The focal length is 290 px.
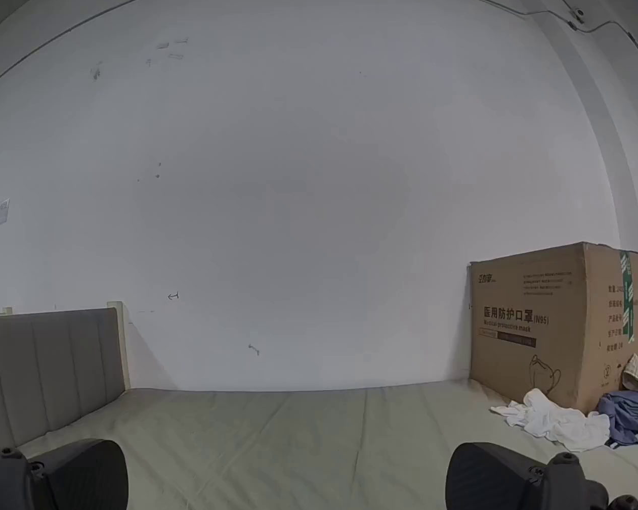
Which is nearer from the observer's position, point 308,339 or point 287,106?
point 308,339

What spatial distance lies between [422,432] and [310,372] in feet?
1.76

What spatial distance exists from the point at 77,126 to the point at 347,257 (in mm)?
1647

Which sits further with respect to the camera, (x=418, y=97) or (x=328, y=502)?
(x=418, y=97)

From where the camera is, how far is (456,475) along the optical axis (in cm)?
6.7

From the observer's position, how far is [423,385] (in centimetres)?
100.8

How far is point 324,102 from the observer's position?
1.23 meters

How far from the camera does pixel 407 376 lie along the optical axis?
107.6cm

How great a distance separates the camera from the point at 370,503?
1.167ft

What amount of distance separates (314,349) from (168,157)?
3.493 feet

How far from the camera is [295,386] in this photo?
3.424ft

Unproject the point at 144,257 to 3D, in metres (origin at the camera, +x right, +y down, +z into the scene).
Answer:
(-0.740, -0.016, 1.087)

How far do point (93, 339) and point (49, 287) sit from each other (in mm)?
609

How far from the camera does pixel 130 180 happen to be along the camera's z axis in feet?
3.71

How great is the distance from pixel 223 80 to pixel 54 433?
1.60 meters

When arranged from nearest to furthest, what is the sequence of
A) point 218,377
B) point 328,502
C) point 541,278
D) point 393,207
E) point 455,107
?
1. point 328,502
2. point 541,278
3. point 218,377
4. point 393,207
5. point 455,107

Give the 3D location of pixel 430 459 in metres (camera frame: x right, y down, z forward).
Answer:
(0.257, 0.425, 0.484)

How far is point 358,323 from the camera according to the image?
1098 mm

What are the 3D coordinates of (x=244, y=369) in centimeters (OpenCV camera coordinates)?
(-29.4, 44.8, 104.4)

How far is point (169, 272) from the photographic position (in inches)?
42.73

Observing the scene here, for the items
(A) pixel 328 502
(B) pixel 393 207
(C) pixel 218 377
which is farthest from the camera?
(B) pixel 393 207

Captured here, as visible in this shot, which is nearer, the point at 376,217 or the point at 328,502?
the point at 328,502

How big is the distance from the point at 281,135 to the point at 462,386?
1.27 m
